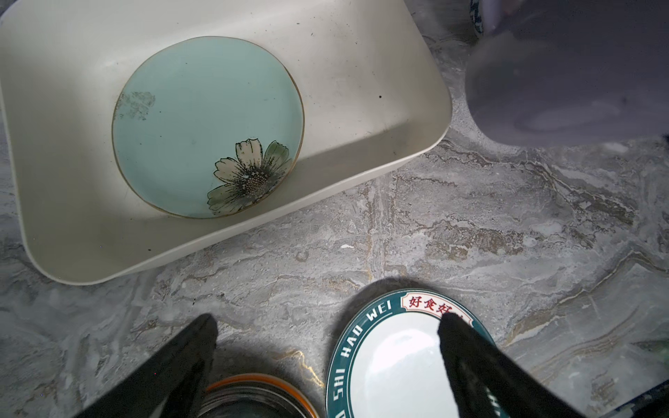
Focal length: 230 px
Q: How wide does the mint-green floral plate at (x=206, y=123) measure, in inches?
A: 8.3
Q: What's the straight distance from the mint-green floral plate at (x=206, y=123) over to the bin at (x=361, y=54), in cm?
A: 20.9
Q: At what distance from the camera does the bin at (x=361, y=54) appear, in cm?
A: 30.5
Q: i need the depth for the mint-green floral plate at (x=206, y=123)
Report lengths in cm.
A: 27.0
